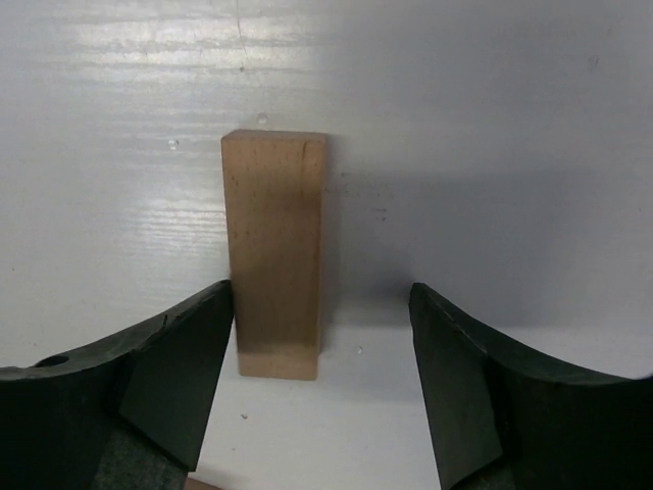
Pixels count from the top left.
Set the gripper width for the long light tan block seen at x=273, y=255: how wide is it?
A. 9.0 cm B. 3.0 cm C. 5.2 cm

B

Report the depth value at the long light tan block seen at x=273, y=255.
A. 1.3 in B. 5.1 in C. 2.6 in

B

